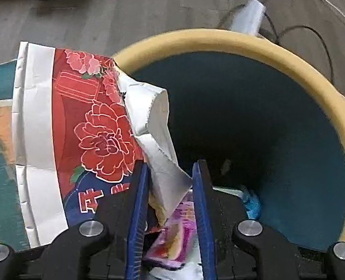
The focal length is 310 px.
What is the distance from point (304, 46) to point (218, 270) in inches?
25.51

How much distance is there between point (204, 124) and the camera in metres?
0.371

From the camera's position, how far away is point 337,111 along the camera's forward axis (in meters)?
0.241

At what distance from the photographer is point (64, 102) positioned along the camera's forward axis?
12.5cm

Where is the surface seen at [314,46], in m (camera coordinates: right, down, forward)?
(0.317, -0.201, 0.608)

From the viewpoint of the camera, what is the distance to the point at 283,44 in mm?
605

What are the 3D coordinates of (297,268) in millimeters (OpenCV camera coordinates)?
(30, 32, 66)

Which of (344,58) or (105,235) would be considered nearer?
(105,235)

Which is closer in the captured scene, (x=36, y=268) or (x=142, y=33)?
(x=36, y=268)

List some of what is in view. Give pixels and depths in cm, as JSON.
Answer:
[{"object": "pink packet", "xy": [174, 235], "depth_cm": 36.5}, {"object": "red flowered paper wrapper", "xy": [94, 130], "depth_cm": 12.8}]

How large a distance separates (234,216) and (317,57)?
620 millimetres

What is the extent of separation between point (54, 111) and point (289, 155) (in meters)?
0.277

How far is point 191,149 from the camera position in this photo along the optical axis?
43.0 cm

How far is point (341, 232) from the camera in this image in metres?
0.213

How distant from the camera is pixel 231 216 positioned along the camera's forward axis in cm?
8.9

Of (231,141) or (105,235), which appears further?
(231,141)

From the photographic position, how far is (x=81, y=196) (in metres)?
0.122
